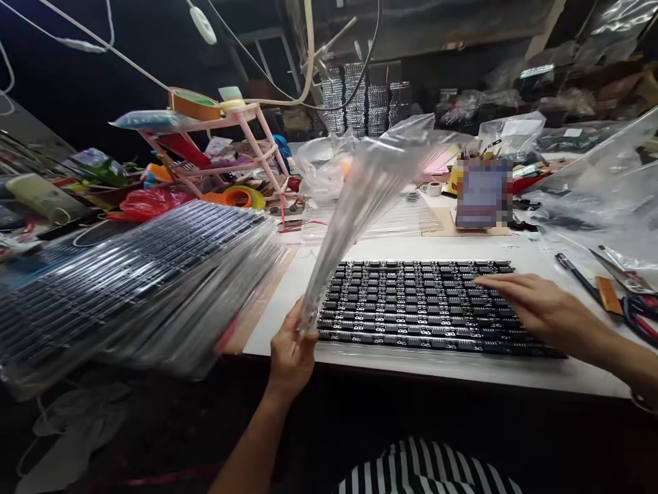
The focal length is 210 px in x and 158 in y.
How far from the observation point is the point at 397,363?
0.919ft

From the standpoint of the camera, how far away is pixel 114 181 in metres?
0.788

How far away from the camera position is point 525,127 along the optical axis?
57.7 centimetres

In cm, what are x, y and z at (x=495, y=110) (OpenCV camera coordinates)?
(142.8, -155.7, 169.3)

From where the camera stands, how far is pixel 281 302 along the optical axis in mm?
401

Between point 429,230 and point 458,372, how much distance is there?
35.7 cm

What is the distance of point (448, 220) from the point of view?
0.496 meters

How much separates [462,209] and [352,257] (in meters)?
0.272

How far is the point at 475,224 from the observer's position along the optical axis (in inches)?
16.99

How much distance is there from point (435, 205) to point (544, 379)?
1.608ft

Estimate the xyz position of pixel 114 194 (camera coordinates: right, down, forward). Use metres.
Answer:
(-0.684, -0.225, 0.748)

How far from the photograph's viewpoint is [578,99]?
1695 mm

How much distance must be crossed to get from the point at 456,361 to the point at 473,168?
1.530 ft

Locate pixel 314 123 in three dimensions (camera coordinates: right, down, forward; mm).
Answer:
(-198, -2441, 3168)

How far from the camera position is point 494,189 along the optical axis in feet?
1.391

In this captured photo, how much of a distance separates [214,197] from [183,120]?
250 mm

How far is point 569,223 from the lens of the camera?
0.408 meters

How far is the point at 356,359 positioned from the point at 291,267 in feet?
0.807
